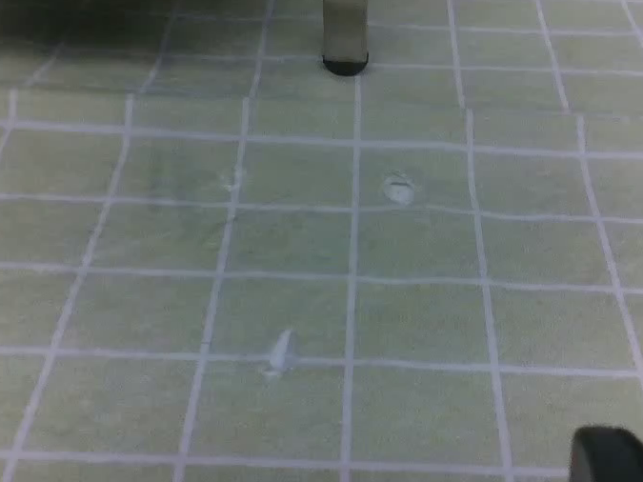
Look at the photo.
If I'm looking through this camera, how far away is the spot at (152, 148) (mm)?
From the viewpoint of this photo, the spot at (152, 148) is 368 mm away.
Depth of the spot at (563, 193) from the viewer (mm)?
The depth at the spot at (563, 193) is 348 mm.
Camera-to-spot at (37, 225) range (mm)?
The distance between the lens and the spot at (37, 225) is 332 mm.
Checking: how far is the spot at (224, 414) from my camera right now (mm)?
The spot at (224, 414) is at a depth of 268 mm.
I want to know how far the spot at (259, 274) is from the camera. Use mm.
The depth at the spot at (259, 274) is 314 mm.
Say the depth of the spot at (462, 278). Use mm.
In camera coordinates, the spot at (462, 278) has a depth of 313 mm.
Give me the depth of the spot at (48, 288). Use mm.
Measured from the camera, the spot at (48, 288) is 308 mm away.
